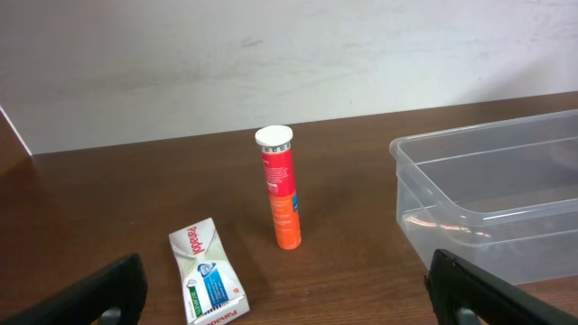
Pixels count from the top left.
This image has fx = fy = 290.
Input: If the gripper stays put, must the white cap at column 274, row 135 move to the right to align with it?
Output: Yes.
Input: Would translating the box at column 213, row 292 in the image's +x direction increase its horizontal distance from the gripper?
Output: No.
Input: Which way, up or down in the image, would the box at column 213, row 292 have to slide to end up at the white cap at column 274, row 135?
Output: Up.
